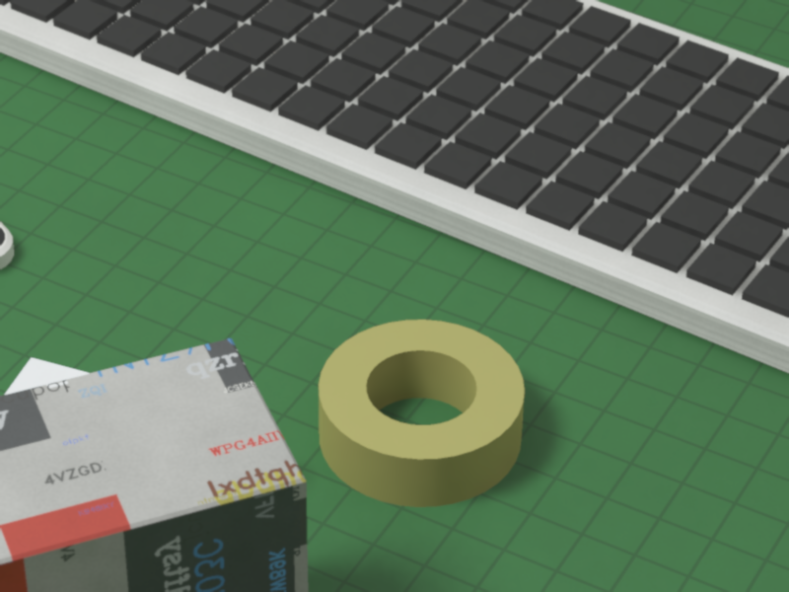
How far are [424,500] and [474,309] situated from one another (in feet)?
0.288

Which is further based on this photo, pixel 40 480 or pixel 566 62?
pixel 566 62

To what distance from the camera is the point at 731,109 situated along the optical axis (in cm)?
81.8

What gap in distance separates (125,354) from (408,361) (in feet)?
0.292

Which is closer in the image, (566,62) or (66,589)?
(66,589)

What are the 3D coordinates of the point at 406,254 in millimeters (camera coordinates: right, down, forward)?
(4, -13, 785)

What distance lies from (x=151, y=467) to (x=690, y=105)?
305mm

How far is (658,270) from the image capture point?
75.8 cm

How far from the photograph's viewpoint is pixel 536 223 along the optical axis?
0.775 metres

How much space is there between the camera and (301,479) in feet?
1.915

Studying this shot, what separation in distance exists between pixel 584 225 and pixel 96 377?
0.213m

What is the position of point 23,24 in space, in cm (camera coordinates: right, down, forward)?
(-12.9, -9.5, 85.6)

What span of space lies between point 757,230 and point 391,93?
135 millimetres

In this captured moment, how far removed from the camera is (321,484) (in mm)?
705

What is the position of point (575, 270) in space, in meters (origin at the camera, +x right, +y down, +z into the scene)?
(0.056, -0.008, 0.767)

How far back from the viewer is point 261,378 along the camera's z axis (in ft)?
2.426

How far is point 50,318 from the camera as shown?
75.9cm

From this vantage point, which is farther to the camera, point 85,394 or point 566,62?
point 566,62

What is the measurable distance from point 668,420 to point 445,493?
76 mm

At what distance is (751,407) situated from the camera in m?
0.732

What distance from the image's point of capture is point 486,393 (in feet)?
2.322
